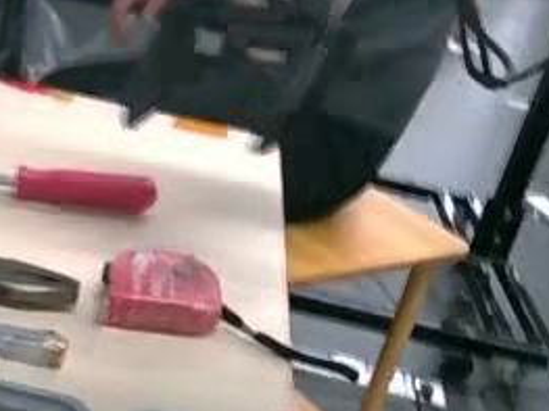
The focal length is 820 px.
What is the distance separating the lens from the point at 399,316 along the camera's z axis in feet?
3.786

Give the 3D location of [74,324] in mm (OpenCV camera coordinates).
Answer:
(-91, 55, 366)

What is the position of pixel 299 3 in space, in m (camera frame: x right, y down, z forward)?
(0.011, -0.087, 0.368)

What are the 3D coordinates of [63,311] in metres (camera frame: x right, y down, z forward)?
(-0.098, 0.050, 0.374)

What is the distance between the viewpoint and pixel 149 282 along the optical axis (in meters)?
0.392

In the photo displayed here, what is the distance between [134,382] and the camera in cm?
33.4

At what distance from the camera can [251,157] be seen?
0.637 m

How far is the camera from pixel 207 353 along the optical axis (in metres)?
0.369

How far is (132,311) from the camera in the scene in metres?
0.376

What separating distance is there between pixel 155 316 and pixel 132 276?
0.027m

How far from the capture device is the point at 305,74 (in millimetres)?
376

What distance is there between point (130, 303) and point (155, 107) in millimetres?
94

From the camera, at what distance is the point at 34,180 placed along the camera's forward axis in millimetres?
472

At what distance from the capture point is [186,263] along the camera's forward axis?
41.8cm

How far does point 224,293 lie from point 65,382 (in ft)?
0.395
